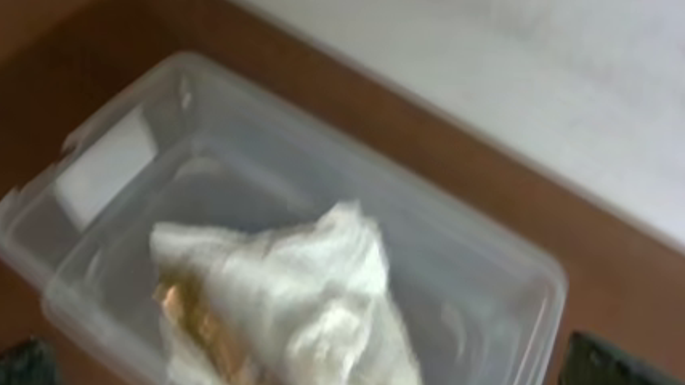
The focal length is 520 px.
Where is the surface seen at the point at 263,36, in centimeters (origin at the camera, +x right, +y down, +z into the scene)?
(-8.6, -16.9, 55.6)

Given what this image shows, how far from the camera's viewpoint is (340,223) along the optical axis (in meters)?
0.410

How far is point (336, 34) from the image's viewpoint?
535mm

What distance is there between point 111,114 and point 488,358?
12.97 inches

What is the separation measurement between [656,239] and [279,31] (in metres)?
0.422

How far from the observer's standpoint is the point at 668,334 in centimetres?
44.1

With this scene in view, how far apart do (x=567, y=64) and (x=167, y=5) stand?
41.1 cm

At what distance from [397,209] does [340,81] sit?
200mm

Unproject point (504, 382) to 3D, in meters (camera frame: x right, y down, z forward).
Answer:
(0.118, 0.140, 0.393)

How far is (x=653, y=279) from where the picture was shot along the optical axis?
1.528ft

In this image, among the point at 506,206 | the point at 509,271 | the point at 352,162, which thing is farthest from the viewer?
the point at 506,206

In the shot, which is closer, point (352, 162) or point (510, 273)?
point (510, 273)

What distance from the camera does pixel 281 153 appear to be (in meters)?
0.422

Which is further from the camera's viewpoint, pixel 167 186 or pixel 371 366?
pixel 167 186

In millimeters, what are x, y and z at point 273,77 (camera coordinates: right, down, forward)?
(-71, -117, 526)

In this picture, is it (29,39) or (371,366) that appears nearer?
(371,366)

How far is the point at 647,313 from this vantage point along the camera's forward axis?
448mm

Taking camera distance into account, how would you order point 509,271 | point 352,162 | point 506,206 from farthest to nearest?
point 506,206 > point 352,162 > point 509,271

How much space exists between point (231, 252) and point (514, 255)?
0.203m

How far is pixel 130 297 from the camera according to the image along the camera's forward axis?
1.275 feet

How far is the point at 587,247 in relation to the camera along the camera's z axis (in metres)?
0.474

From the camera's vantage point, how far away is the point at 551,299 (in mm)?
329

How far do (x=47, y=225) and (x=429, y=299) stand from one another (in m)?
0.287
